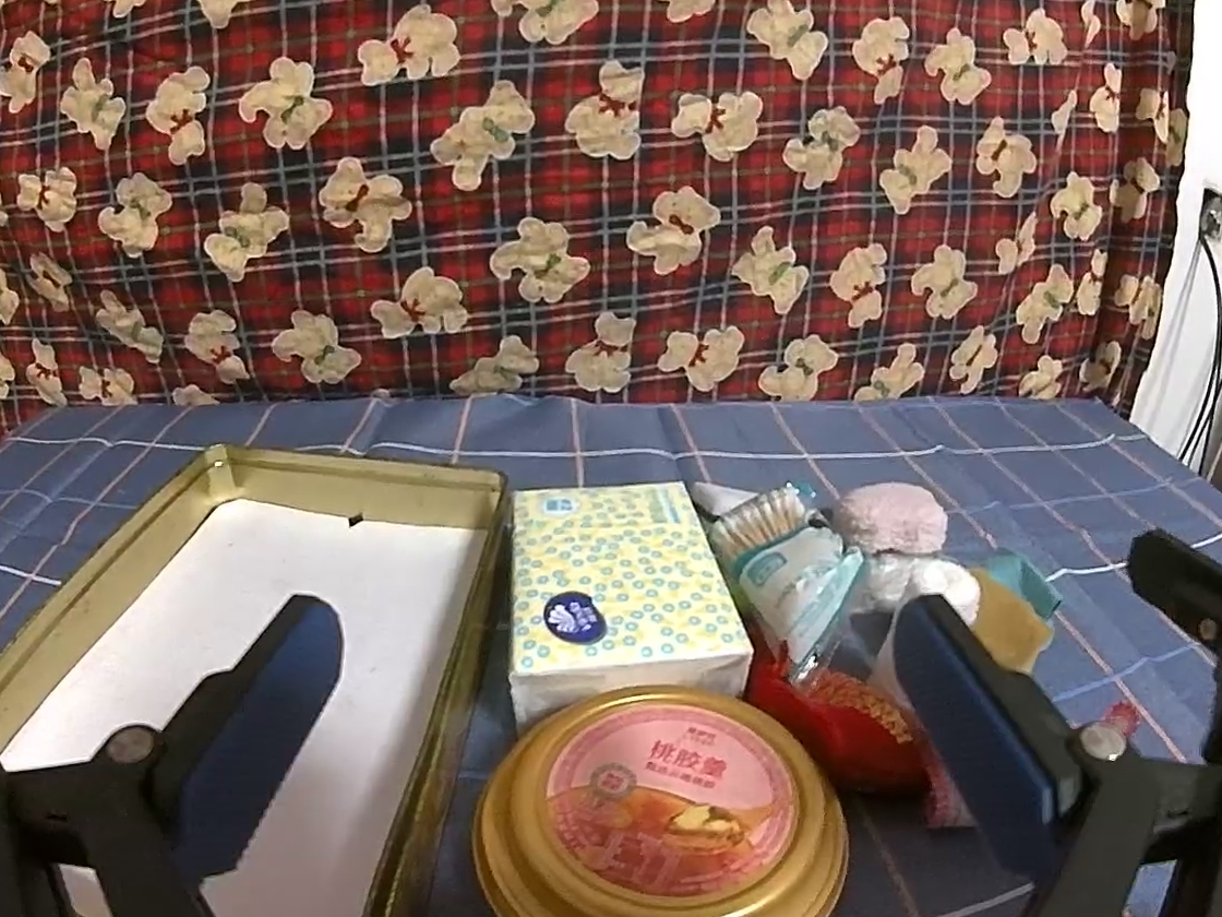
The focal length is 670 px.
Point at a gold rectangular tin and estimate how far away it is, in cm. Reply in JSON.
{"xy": [418, 493], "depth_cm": 36.5}
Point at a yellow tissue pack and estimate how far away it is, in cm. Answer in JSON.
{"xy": [619, 587], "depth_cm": 26.7}
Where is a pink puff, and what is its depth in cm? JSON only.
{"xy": [903, 519], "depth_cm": 35.2}
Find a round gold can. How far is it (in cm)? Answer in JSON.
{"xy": [661, 838], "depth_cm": 16.1}
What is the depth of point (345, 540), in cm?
35.5
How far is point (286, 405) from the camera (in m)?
0.527
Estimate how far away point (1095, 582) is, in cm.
35.0
